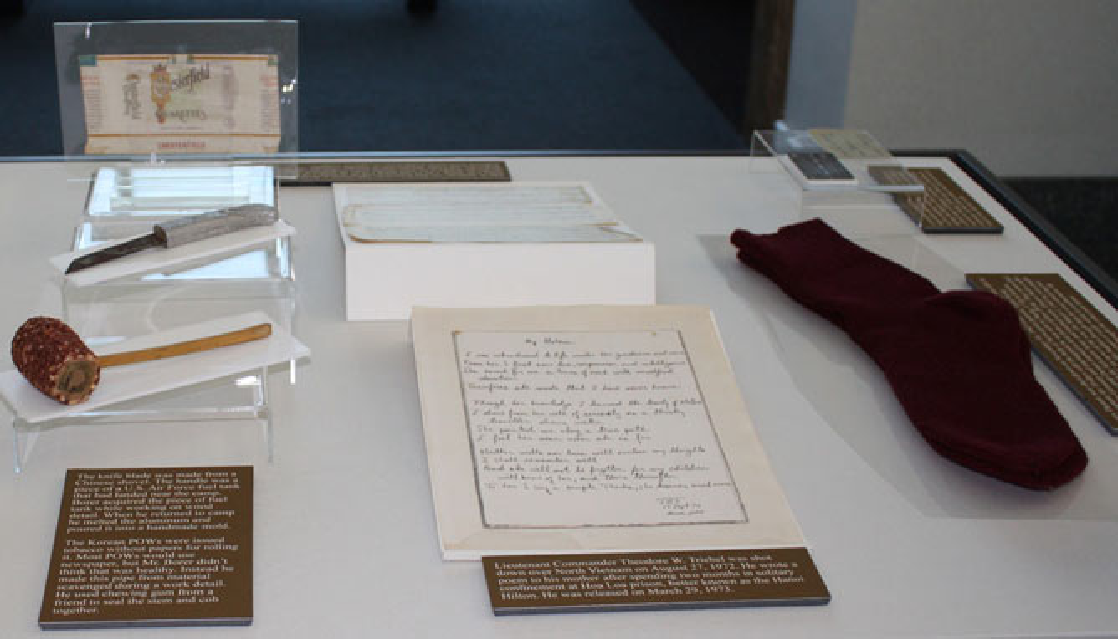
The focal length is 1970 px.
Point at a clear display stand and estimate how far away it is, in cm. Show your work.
Position in the image: (166, 408)
Endpoints: (12, 439), (293, 382)
Size in pixels = √((293 - 12)² + (439 - 382)²) = 287 px
Real size ≈ 18.3 cm
Depth = focal length · real size / size in pixels = 1970 · 18.3 / 287 = 125.6 cm
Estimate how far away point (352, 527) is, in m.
1.162
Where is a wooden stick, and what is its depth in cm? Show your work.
Position in the image: (186, 347)
Endpoints: (99, 363), (270, 330)
Size in pixels = √((270 - 99)² + (363 - 330)²) = 174 px
Real size ≈ 11.2 cm
Depth = focal length · real size / size in pixels = 1970 · 11.2 / 174 = 126.8 cm
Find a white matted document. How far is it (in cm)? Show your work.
Position in the image: (589, 434)
Endpoints: (422, 393), (774, 477)
Size in pixels = √((774 - 422)² + (477 - 393)²) = 362 px
Real size ≈ 22.8 cm
Depth = focal length · real size / size in pixels = 1970 · 22.8 / 362 = 124.1 cm
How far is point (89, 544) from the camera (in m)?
1.122
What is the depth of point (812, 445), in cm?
127.0
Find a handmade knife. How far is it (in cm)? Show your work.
Position in the image: (183, 233)
Endpoints: (67, 266), (275, 208)
Size in pixels = √((275 - 67)² + (266 - 208)²) = 216 px
Real size ≈ 15.4 cm
Depth = focal length · real size / size in pixels = 1970 · 15.4 / 216 = 140.5 cm
